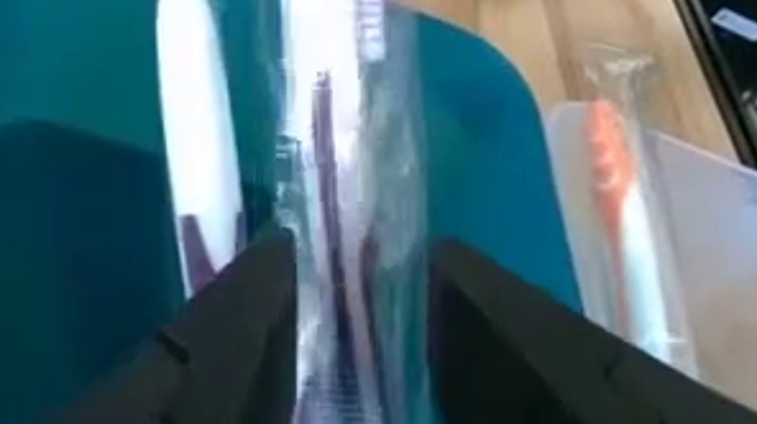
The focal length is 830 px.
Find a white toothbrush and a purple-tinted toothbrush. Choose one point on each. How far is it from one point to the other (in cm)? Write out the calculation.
White toothbrush: pixel (193, 106), depth: about 16.1 cm
Purple-tinted toothbrush: pixel (341, 3), depth: about 10.0 cm
Offset in the image plane: about 2.6 cm
Depth offset = 16.1 - 10.0 = 6.1 cm
Total distance = sqrt(offset in the image plane^2 + depth offset^2) = sqrt(2.6^2 + 6.1^2) = 6.6 cm
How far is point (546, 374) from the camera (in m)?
0.067
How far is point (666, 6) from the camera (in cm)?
42.2
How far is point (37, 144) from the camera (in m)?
0.207
